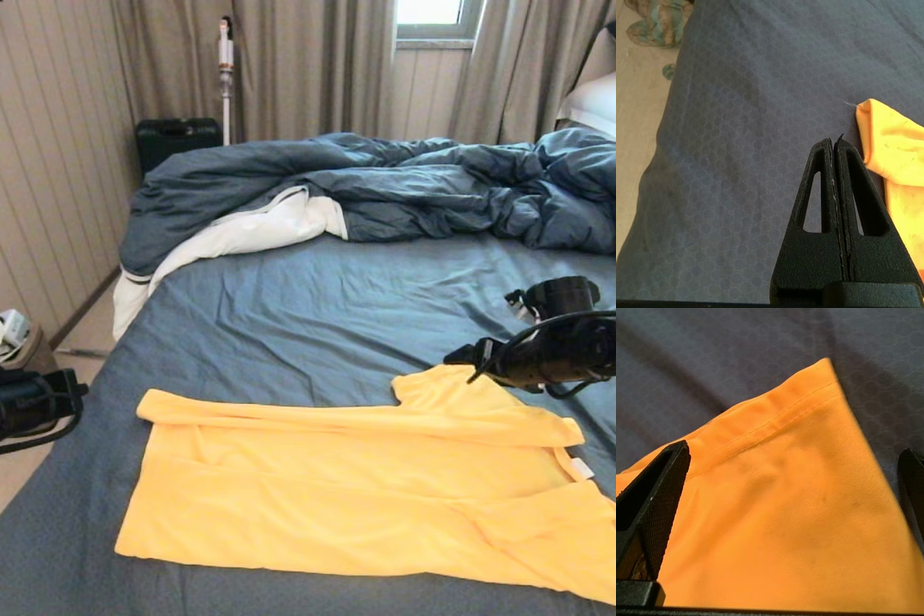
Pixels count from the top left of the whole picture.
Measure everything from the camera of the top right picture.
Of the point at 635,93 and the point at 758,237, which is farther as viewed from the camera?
the point at 635,93

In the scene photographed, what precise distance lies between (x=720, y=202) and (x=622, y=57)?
2.448 feet

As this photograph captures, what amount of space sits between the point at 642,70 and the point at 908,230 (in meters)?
0.788

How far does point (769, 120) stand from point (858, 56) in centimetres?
10.3

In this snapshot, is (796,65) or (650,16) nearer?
(796,65)

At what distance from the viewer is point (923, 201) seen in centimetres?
21.6

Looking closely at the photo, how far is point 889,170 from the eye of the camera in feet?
0.650

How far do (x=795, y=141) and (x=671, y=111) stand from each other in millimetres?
101

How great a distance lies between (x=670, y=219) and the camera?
0.195 meters

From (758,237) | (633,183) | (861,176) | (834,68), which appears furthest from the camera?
(633,183)

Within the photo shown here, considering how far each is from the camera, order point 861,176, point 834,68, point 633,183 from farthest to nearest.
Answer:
point 633,183 > point 834,68 > point 861,176

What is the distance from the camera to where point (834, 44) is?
0.235 meters

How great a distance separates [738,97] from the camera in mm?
212

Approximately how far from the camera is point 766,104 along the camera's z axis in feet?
0.689

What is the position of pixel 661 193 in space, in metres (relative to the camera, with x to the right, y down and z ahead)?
(-0.076, 0.028, 0.207)

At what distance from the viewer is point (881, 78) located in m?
0.236

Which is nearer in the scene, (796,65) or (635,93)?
(796,65)

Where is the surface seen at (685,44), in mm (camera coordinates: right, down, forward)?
(-69, -92, 245)

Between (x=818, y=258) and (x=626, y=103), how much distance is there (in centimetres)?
80.5

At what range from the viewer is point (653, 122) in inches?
30.59

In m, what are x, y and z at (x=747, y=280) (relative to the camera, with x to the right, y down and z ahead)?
(-0.014, 0.083, 0.184)

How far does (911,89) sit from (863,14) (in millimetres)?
84

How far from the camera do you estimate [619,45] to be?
2.594 ft
